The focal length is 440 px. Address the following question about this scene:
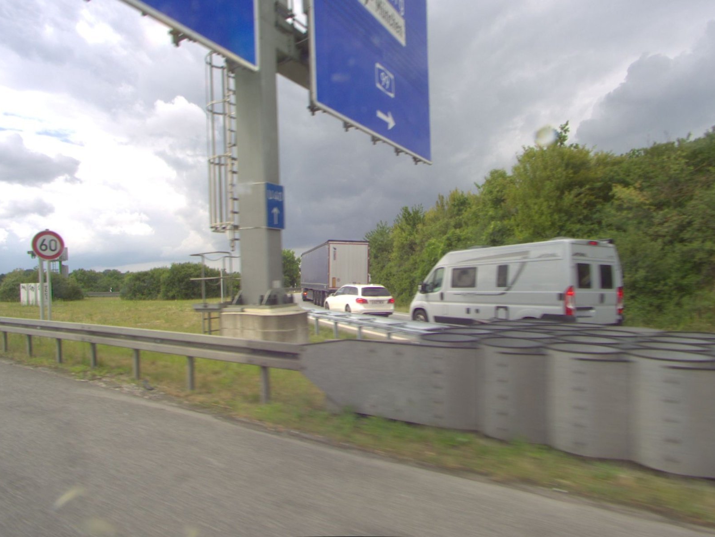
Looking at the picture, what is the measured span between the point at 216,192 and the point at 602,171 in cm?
1945

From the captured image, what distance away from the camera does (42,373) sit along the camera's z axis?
23.4ft

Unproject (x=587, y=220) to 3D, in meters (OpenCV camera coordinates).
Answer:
(11.02, -2.20, 21.25)

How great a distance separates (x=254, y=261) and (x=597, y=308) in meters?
7.51

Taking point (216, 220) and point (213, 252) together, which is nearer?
point (213, 252)

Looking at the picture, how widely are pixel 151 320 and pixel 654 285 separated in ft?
66.8

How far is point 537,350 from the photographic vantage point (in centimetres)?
425

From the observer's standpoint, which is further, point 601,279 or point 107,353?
point 601,279

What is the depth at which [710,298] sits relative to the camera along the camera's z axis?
14977 mm

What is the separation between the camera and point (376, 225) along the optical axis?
4707 cm

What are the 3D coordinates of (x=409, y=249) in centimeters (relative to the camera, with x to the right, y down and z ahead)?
(458, -157, 3889)

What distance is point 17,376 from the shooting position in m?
6.94

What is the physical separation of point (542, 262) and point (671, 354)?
6.54m

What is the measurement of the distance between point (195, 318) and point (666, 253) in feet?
64.2

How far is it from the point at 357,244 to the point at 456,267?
577 inches

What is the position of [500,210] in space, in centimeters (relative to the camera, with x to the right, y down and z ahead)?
(857, -334, 2655)

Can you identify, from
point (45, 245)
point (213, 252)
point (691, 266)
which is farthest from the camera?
point (691, 266)

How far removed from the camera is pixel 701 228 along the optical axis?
16383mm

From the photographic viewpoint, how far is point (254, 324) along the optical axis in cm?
851

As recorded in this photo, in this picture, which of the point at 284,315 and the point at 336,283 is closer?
the point at 284,315

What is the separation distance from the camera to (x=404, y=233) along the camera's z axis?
40.3 metres

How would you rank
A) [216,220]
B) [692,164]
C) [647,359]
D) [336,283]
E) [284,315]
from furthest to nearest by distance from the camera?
[336,283] → [692,164] → [216,220] → [284,315] → [647,359]

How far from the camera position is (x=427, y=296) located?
13315mm
